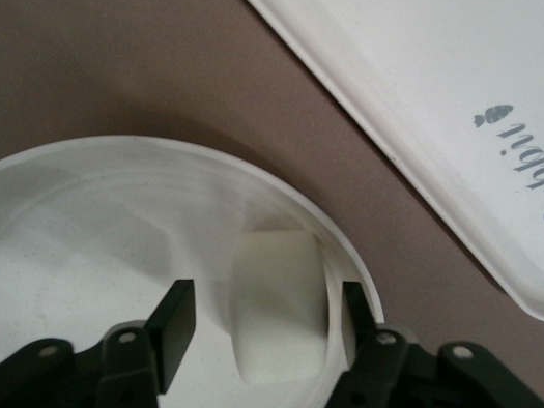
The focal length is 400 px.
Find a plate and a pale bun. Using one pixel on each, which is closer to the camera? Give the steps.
Plate: at (82, 222), depth ~ 16.5 cm
Pale bun: at (279, 315), depth ~ 14.4 cm
Depths: 14.4 < 16.5
Closer to the camera: pale bun
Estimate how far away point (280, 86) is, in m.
0.159
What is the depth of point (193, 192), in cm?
16.4
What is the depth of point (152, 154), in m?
0.154
